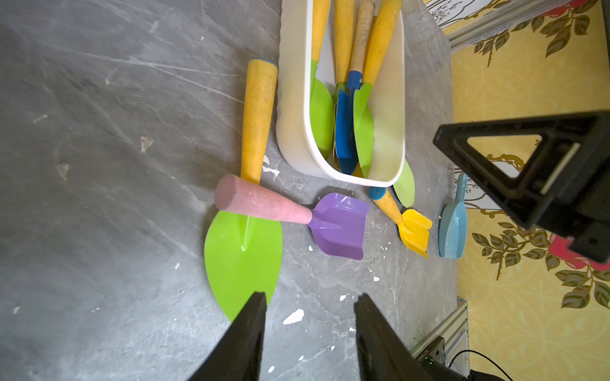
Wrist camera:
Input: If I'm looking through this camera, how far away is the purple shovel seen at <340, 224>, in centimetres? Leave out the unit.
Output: 27.5
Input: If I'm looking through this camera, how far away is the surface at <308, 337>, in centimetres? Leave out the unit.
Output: 23.7
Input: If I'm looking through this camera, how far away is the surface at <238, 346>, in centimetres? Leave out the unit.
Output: 6.5
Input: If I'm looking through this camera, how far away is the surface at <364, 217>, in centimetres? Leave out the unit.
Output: 29.6
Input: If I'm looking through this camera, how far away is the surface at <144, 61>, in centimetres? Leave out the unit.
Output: 15.2
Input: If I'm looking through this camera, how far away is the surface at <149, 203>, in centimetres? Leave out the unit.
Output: 15.1
